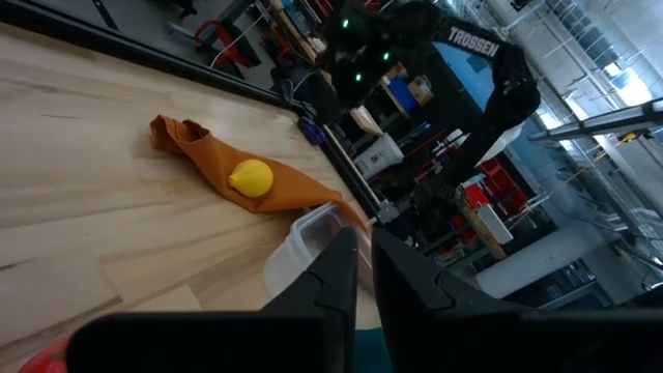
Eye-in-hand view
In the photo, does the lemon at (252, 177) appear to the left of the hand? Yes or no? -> yes
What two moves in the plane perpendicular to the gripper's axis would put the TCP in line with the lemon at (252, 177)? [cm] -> 10.2 left and 6.0 down
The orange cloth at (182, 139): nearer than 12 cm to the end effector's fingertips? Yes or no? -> no
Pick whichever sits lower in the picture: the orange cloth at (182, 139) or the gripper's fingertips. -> the gripper's fingertips
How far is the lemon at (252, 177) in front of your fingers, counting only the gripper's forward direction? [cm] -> 26.1
